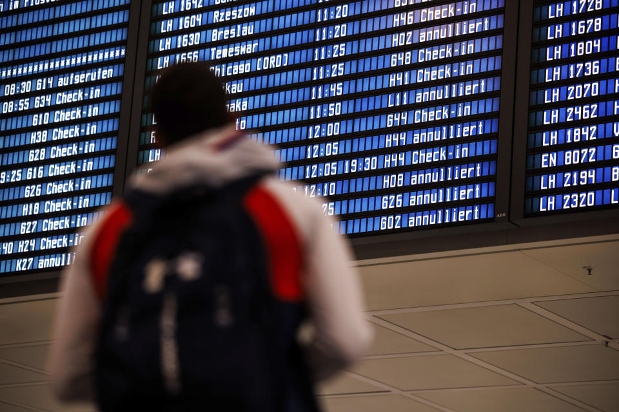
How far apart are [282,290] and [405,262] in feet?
16.3

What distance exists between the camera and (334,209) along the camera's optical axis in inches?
297

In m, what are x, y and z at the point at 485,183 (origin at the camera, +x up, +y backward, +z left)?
(0.08, -7.01, -0.65)

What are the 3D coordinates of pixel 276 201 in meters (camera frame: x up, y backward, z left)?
(0.01, -2.75, 0.05)

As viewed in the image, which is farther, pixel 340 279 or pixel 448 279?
pixel 448 279

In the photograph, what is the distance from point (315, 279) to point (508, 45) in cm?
464

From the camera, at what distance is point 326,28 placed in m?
7.93

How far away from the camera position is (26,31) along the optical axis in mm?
9312

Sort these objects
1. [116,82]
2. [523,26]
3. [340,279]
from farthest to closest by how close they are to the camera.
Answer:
[116,82]
[523,26]
[340,279]

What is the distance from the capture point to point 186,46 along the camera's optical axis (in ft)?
28.0

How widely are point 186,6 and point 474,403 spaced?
380cm

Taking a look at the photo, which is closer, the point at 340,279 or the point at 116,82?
the point at 340,279

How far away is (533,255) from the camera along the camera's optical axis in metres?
7.35

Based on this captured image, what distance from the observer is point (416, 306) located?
887 cm

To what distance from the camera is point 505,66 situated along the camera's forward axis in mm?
7196

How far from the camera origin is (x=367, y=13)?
7769 mm

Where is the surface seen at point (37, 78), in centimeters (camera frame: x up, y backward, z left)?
(62, -916, 131)

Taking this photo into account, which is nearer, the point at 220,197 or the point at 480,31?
the point at 220,197

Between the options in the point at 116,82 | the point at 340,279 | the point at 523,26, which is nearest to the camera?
the point at 340,279

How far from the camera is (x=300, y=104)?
7885 millimetres

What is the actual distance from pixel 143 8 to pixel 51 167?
861 millimetres

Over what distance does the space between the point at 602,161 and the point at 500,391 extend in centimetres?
438

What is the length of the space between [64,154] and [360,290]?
60.9 inches
